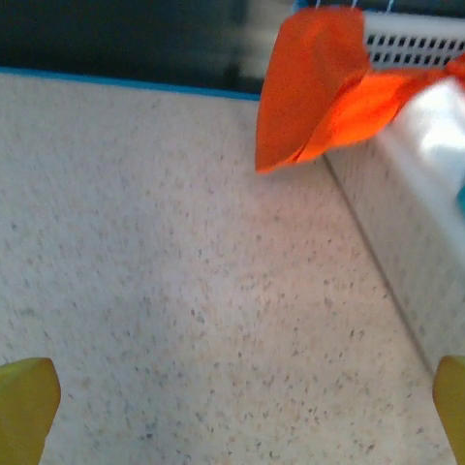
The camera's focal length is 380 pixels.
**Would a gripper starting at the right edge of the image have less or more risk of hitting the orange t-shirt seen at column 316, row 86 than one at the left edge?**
more

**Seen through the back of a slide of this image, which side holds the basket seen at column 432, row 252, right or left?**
left

